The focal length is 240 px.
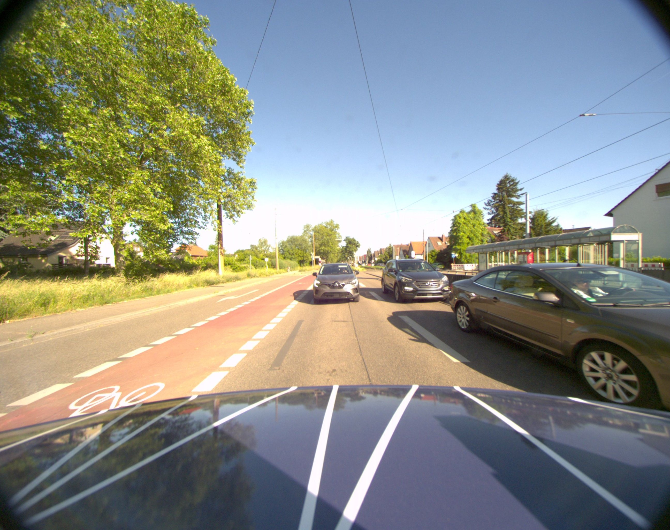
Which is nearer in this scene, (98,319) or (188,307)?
(98,319)

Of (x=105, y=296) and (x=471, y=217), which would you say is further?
(x=471, y=217)

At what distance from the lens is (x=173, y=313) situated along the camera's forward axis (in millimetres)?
8948

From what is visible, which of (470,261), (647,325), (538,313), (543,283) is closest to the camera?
(647,325)

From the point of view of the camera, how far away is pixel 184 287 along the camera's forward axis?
1459 centimetres

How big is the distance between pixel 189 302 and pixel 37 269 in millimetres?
34312

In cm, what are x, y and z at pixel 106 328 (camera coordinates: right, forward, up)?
(-673, 688, -176)

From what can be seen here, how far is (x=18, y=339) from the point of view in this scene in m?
5.64

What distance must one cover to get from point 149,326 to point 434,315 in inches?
339

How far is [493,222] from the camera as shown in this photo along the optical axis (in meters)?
73.5

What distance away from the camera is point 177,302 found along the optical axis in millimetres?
10762

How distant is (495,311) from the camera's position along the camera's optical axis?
3831mm

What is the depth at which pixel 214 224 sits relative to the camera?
18739mm

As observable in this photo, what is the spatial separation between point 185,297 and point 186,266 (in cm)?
2669

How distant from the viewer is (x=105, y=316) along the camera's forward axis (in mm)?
7924

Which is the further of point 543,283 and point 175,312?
point 175,312

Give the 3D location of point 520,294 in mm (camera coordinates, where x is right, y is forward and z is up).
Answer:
(3024, 3864, -436)

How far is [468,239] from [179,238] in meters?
44.7

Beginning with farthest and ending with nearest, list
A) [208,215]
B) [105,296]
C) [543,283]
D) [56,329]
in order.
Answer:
[208,215], [105,296], [56,329], [543,283]

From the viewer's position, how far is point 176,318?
8.03 m

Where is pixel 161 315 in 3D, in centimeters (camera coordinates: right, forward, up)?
(-639, 861, -174)

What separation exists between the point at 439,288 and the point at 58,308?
13010 mm

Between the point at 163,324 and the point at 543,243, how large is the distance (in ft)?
66.4
